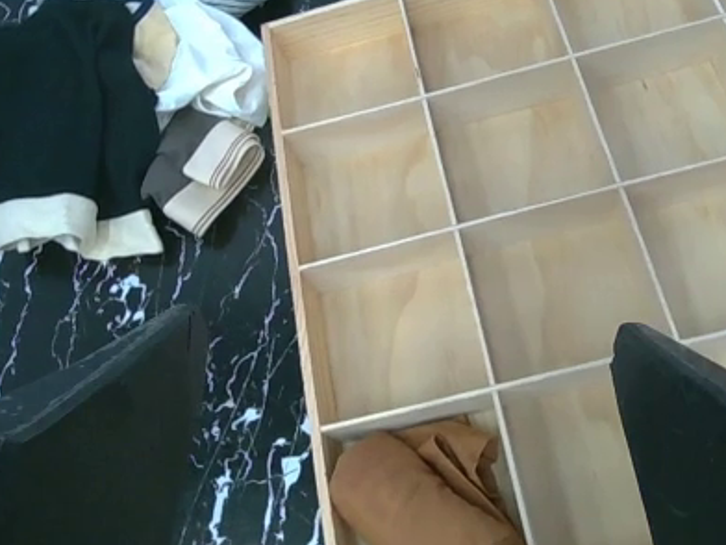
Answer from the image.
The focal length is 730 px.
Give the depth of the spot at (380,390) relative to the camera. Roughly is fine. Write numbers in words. forty-nine centimetres
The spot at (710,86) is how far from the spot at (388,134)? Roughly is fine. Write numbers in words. twenty-four centimetres
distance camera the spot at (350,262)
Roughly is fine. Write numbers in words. forty-nine centimetres
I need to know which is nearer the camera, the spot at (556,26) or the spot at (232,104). the spot at (556,26)
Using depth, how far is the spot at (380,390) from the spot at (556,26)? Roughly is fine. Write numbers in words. twenty-nine centimetres
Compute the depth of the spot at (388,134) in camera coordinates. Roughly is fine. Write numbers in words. fifty-five centimetres
